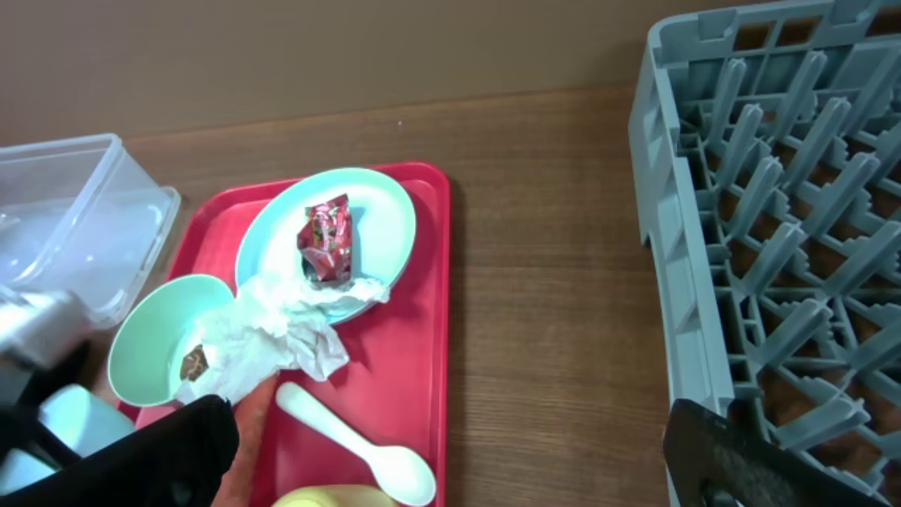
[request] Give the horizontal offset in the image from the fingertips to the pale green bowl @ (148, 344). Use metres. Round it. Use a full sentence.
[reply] Measured left/right from the fingertips, the pale green bowl @ (148, 344) sits 0.27 m left.
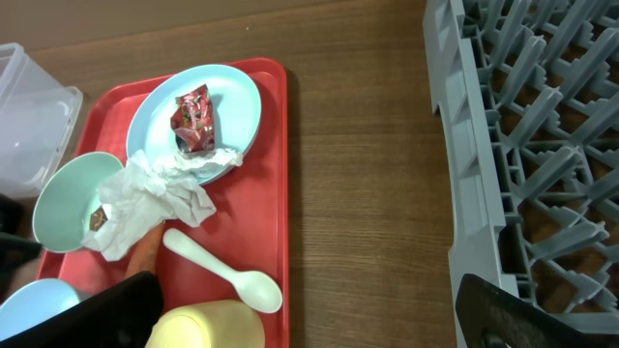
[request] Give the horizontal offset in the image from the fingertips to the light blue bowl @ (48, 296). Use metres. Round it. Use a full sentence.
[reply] Measured left/right from the fingertips, the light blue bowl @ (48, 296) sits 0.26 m left.
